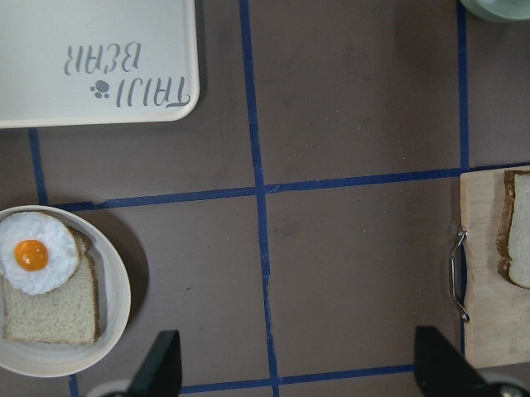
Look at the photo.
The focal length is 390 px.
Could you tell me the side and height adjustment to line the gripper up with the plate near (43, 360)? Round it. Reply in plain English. It needs 0.28 metres left and 0.17 metres down.
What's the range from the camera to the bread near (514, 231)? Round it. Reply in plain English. Looks like 0.43 metres.
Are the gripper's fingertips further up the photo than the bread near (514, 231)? No.
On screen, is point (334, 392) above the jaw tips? No.
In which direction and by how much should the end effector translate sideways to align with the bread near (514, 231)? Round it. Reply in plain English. 0.26 metres right to line up with the bread near (514, 231).
